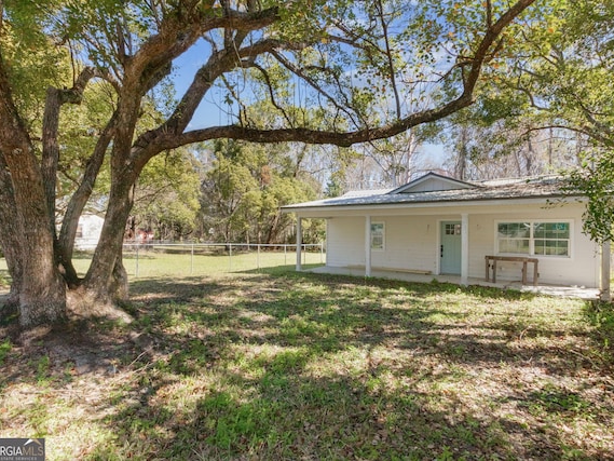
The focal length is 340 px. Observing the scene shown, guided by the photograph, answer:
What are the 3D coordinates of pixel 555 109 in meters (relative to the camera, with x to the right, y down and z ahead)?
(6.68, -3.25, 8.87)

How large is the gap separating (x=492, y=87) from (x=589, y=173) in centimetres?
493

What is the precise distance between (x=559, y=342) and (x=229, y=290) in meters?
7.22

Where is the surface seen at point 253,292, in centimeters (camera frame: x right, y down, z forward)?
(-141, 163, 907)

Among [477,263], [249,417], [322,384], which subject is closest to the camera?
[249,417]

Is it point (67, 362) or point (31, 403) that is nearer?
point (31, 403)

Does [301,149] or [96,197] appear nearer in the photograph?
[96,197]

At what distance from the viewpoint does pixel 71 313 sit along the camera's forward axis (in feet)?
15.7

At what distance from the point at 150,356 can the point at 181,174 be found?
1702cm

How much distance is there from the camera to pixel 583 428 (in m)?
2.92

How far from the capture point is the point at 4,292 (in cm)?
874

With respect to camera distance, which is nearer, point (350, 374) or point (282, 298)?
point (350, 374)

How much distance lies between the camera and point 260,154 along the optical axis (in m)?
25.3

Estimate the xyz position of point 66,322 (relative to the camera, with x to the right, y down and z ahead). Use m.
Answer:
(-3.18, 1.22, 4.66)

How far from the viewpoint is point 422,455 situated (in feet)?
8.50

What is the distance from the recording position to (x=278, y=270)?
46.0ft

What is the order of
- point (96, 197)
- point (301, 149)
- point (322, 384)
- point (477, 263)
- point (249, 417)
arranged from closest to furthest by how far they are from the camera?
point (249, 417), point (322, 384), point (477, 263), point (96, 197), point (301, 149)

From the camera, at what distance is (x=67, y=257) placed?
526 centimetres

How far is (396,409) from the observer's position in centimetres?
321

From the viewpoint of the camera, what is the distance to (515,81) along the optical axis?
31.2ft

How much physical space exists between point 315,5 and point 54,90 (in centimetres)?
411

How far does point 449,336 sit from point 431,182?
811 cm

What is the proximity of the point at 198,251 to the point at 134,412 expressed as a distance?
81.4 ft
